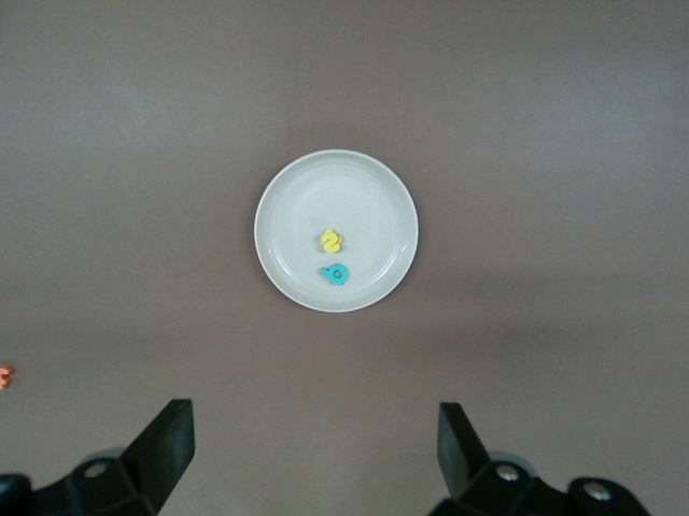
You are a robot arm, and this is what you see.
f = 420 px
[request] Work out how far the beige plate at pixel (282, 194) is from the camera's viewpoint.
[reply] I'd estimate 50.5 centimetres.
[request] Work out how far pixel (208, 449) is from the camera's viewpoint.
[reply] I'd estimate 57.6 centimetres.
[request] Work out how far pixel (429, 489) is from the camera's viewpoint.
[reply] I'd estimate 60.1 centimetres.
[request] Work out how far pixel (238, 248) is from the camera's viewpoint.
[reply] I'd estimate 52.6 centimetres.
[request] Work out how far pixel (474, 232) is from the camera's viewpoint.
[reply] I'd estimate 53.5 centimetres.
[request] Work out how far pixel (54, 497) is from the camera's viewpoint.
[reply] I'd estimate 10.2 centimetres.
